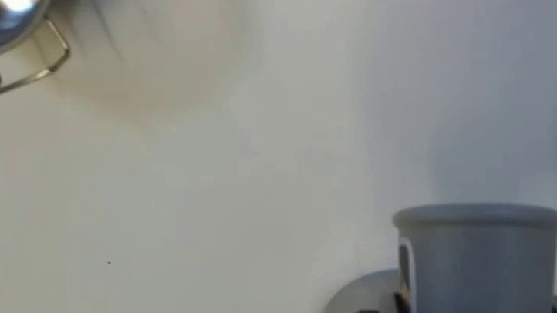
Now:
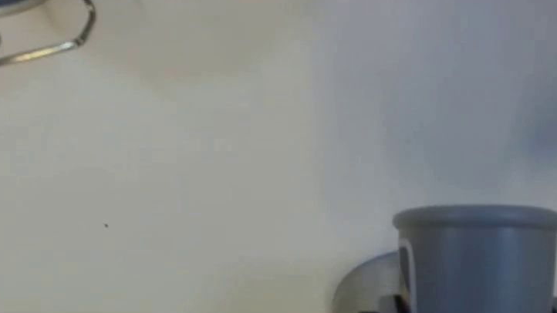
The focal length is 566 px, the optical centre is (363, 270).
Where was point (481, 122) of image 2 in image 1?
[425, 131]
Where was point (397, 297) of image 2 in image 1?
on the gripper
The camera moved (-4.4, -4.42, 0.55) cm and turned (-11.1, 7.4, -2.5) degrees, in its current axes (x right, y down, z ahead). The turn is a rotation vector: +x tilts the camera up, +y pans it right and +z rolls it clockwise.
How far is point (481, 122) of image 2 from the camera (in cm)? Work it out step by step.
Same point in image 1: (425, 131)
Lens distortion: small
Without the rotation = (425, 131) rotated by (11.1, -7.4, 2.5) degrees = (362, 10)
Disparity in x = 362 - 481 = -119 px
Pixels from centre = 362 - 363 = -1 px
Depth = (focal length * move right - pixels from centre * move ahead) / disparity = (566 * (-4.4) - (-1) * 0.55) / (-119) = (-2490.4 - (-0.55)) / (-119) = -2489.85 / (-119) = 20.9 cm
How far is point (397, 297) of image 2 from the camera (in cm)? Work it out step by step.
Same point in image 1: it moves with the camera, so can't triangulate
Depth ≈ 16.4 cm
